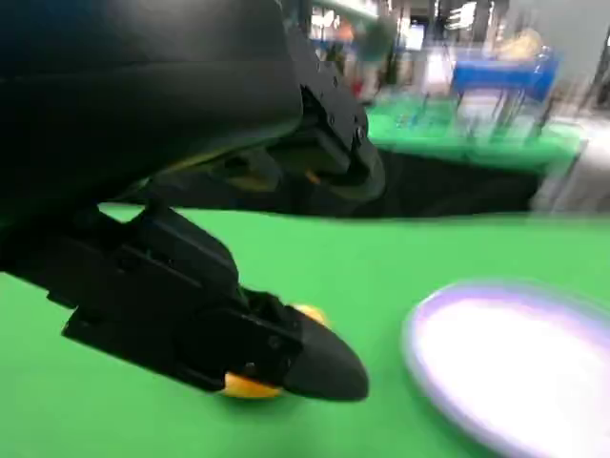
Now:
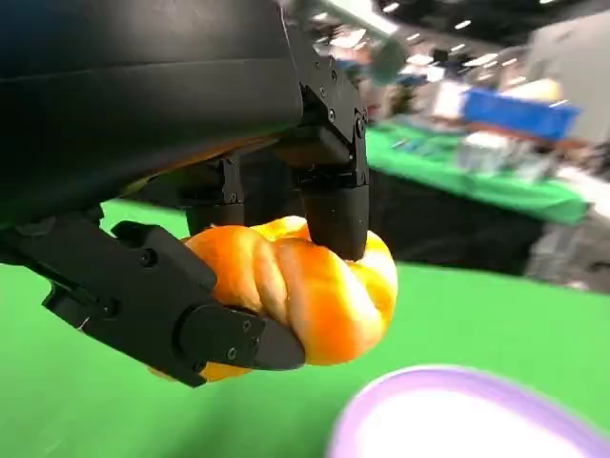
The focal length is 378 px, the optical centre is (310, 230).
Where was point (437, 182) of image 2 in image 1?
[441, 154]
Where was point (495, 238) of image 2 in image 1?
[499, 194]
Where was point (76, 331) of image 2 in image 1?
hidden
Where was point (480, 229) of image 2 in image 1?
[485, 189]
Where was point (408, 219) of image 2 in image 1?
[419, 191]
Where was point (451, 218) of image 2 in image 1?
[457, 183]
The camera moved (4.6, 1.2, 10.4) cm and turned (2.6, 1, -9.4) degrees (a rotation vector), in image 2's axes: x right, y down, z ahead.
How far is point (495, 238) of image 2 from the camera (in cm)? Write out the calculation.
Same point in image 1: (499, 194)
Lens distortion: small
Without the rotation = (499, 194) rotated by (-2.6, -1, 9.4) degrees = (492, 242)
Parallax in y = 242 - 238 = 4 px, too small to triangulate
Depth ≈ 81.1 cm
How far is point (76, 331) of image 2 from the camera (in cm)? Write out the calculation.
Same point in image 1: hidden, so can't triangulate
Depth ≈ 26.7 cm
